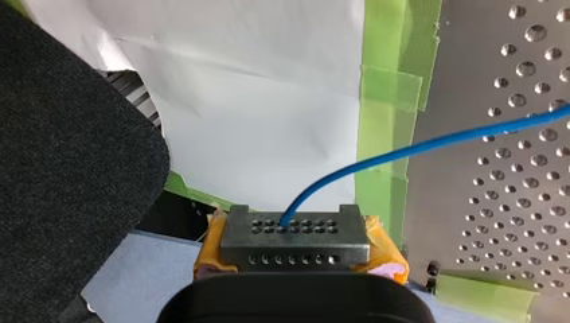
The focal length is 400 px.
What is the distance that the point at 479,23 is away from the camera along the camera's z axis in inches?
8.24

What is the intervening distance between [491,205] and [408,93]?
106mm

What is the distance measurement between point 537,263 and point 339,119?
0.617 feet

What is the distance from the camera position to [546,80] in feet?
0.698

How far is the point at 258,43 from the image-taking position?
299mm

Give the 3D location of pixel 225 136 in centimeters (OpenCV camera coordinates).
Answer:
(-6.2, -3.6, 40.5)

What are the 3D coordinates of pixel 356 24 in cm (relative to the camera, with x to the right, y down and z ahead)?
(4.2, -8.9, 24.3)

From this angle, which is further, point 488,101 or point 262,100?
point 262,100

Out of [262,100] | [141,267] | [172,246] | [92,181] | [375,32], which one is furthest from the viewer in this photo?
[141,267]

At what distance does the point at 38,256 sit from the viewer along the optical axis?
1.272ft

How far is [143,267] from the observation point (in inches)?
21.14

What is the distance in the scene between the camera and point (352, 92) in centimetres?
27.9

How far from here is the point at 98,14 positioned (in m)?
0.388

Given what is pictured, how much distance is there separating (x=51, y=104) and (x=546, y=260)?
1.520 feet

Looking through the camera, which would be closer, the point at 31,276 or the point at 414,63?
the point at 414,63

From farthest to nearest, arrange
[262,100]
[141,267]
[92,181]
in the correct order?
[141,267]
[92,181]
[262,100]

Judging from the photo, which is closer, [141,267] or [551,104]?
[551,104]

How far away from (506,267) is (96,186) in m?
0.395

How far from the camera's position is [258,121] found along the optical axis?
0.359 m

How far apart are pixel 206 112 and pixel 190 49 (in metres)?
0.066

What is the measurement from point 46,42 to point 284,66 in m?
0.284

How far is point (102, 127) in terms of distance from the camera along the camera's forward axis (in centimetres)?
43.7

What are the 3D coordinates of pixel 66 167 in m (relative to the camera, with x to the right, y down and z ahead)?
(-0.221, -0.005, 0.409)
